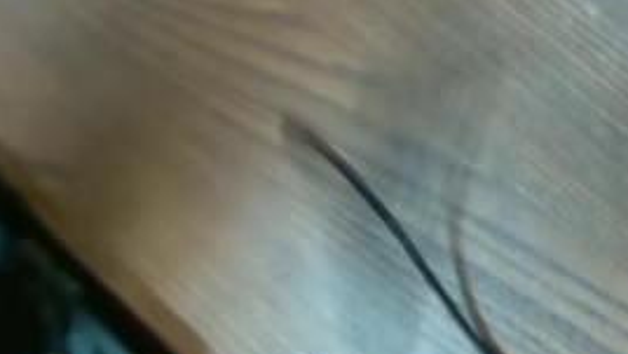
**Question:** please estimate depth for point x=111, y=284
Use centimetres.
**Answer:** around 45.4 centimetres

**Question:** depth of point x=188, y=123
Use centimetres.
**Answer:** around 40.3 centimetres

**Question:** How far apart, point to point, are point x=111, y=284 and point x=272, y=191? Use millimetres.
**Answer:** around 130 millimetres

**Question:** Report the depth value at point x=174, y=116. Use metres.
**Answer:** around 0.406 metres

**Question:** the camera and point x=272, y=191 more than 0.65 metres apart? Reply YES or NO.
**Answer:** NO

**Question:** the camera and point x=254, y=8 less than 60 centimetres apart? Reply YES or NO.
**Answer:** YES

